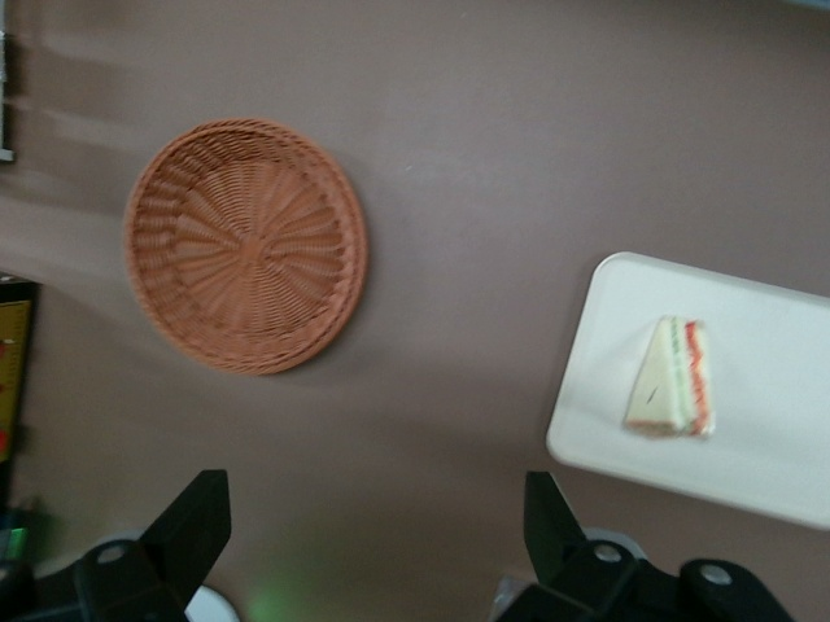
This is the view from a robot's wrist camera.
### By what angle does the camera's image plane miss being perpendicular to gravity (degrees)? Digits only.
9

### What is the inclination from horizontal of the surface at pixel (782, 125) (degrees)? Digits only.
0

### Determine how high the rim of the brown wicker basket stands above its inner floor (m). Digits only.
0.041

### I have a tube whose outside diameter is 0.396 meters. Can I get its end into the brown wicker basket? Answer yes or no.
No.

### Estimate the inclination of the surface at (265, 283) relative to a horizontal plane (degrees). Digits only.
2

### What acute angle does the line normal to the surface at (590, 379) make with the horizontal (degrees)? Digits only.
89

